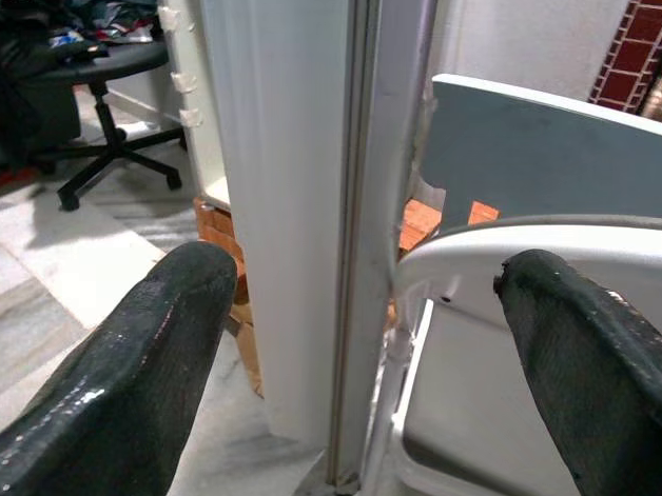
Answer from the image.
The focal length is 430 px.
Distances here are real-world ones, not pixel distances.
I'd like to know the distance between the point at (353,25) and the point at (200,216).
929 millimeters
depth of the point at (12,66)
1031 millimeters
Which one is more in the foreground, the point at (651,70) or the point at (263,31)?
the point at (263,31)
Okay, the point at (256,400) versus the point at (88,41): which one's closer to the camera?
the point at (256,400)
